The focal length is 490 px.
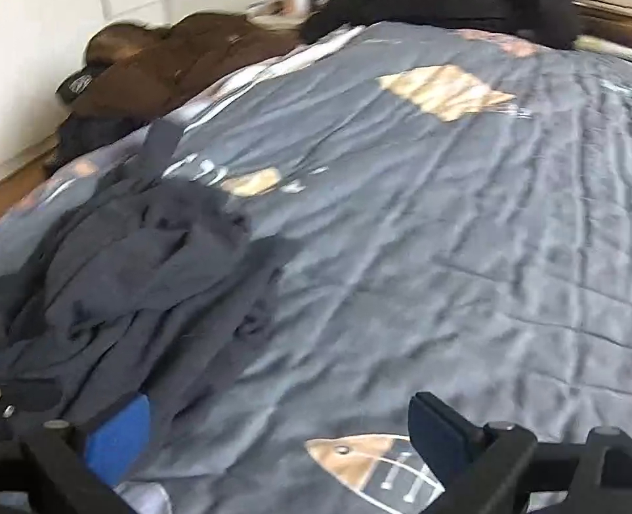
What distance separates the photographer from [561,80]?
2.765 feet

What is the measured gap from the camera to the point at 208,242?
1.146 ft

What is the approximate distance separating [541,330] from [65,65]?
199.3 cm

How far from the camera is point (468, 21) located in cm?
115.4

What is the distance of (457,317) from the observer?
0.357 meters

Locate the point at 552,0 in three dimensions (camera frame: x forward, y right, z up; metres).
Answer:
(1.027, 0.614, 0.659)

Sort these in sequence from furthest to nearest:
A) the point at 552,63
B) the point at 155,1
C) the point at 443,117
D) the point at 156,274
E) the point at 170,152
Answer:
the point at 155,1 > the point at 552,63 > the point at 443,117 > the point at 170,152 > the point at 156,274

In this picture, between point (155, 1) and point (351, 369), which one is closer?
point (351, 369)

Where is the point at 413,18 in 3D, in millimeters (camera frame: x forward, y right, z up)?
(1212, 273, 652)

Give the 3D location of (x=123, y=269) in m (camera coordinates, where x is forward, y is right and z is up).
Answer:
(0.300, -0.124, -0.007)

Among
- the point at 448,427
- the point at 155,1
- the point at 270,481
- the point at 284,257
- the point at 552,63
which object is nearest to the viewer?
the point at 448,427

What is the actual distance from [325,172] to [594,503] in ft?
1.571

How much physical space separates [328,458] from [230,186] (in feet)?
1.082

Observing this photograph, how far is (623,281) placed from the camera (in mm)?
386

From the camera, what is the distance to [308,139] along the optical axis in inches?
24.08

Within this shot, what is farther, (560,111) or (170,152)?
(560,111)

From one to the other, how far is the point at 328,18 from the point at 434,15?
368mm

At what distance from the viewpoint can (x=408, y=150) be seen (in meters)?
0.571

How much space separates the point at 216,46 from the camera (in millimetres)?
1073

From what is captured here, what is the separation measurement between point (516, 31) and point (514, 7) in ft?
0.220

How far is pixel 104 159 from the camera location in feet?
1.971

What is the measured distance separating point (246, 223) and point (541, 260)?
0.267 meters

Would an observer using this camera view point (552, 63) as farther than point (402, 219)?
Yes
